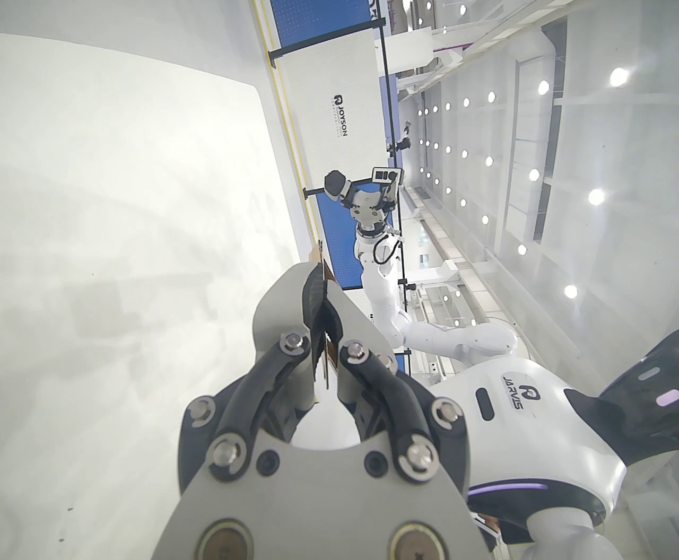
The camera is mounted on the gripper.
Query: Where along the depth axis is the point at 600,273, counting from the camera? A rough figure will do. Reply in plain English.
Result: The camera is separated from the point at 600,273 by 361cm.
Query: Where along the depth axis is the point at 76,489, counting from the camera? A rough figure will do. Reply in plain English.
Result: The camera is separated from the point at 76,489 by 18cm.
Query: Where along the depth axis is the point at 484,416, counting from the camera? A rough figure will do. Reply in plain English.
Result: The camera is separated from the point at 484,416 by 45cm.
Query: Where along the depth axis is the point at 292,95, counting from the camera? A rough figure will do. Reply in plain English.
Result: The camera is separated from the point at 292,95 by 273cm.
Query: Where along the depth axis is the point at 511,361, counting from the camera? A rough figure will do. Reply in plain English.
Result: The camera is separated from the point at 511,361 by 52cm.
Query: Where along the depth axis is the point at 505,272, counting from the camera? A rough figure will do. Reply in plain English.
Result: The camera is separated from the point at 505,272 by 546cm.
